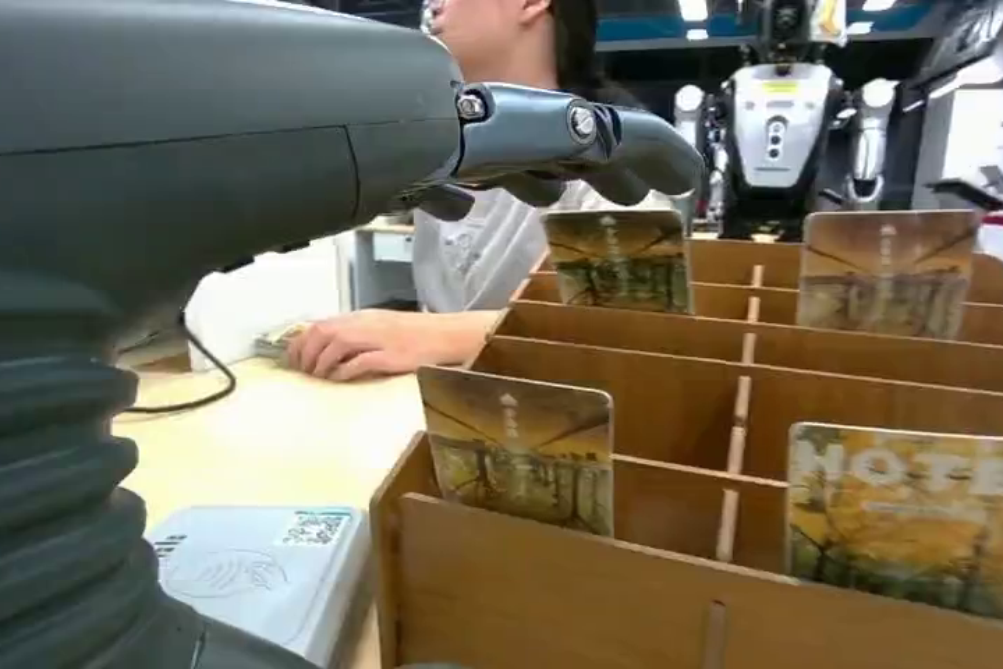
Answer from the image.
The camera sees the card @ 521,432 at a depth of 164 millimetres.
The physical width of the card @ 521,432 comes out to 54 millimetres.
